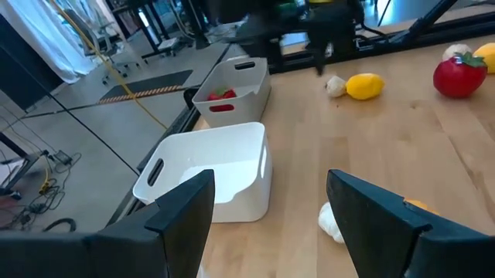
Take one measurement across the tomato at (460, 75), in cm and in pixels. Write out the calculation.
Physical size ≈ 6.5 cm
Edge pixels: (450, 58), (471, 93)
Size in the image = sqrt((471 - 450)^2 + (93 - 58)^2) = 41 px
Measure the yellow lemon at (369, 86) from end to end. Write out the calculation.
Physical size ≈ 6.6 cm
Edge pixels: (346, 86), (383, 86)
Size in the image = 383 - 346 = 37 px
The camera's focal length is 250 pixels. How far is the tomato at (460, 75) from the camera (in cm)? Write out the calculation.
Depth = focal length * physical size / size in the image = 250 * 6.5 / 41 = 39.6 cm
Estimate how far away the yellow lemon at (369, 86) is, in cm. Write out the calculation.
Depth = focal length * physical size / size in the image = 250 * 6.6 / 37 = 44.6 cm
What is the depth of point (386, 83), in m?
0.507
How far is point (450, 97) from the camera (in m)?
0.425
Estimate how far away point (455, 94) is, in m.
0.407
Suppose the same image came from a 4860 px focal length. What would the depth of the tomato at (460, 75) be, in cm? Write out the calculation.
Depth = focal length * physical size / size in the image = 4860 * 6.5 / 41 = 770.5 cm
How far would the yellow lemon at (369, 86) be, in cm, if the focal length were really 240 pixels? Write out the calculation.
Depth = focal length * physical size / size in the image = 240 * 6.6 / 37 = 42.8 cm
